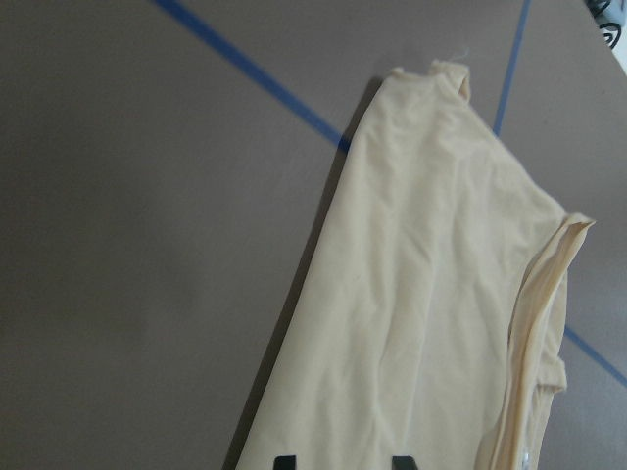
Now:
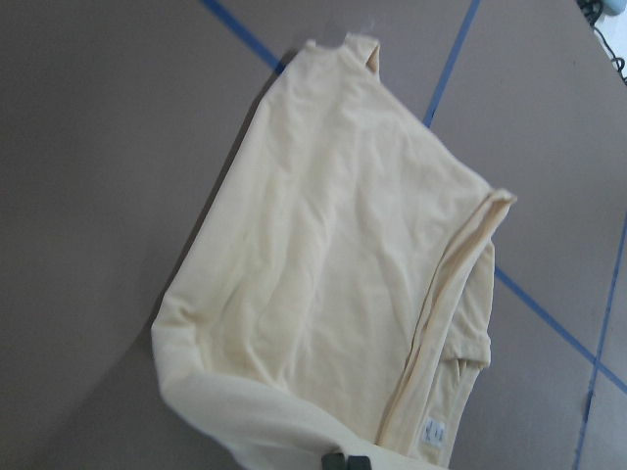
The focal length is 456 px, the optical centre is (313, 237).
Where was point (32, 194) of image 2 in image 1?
[124, 263]
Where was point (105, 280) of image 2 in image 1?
[208, 363]
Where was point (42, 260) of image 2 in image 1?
[138, 347]
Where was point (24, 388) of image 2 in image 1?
out of view
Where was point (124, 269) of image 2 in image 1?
[229, 347]
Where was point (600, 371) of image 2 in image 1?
out of view
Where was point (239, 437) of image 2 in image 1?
out of view
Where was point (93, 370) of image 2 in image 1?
out of view
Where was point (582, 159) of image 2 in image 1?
out of view
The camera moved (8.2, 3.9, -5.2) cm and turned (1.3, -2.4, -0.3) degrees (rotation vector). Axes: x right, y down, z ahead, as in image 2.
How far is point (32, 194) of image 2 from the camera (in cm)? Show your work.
Same point in image 1: (124, 263)
Lens distortion: small
With the camera's turn undone = (124, 263) rotated by (-1.3, 2.4, 0.3) degrees = (146, 272)
Parallax in x = 146 - 32 = 114 px
Pixels from centre = 146 - 313 = -167 px
Depth = (focal length * move right - pixels from centre * move ahead) / parallax = (456 * 8.2 - (-167) * (-5.2)) / 114 = (3739.2 - 868.4) / 114 = 2870.8 / 114 = 25.2 cm
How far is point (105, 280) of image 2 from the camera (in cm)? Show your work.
Same point in image 1: (208, 363)
Lens distortion: small
With the camera's turn undone = (208, 363) rotated by (-1.3, 2.4, 0.3) degrees = (227, 373)
Parallax in x = 227 - 105 = 122 px
Pixels from centre = 227 - 313 = -86 px
Depth = (focal length * move right - pixels from centre * move ahead) / parallax = (456 * 8.2 - (-86) * (-5.2)) / 122 = (3739.2 - 447.2) / 122 = 3292 / 122 = 27.0 cm
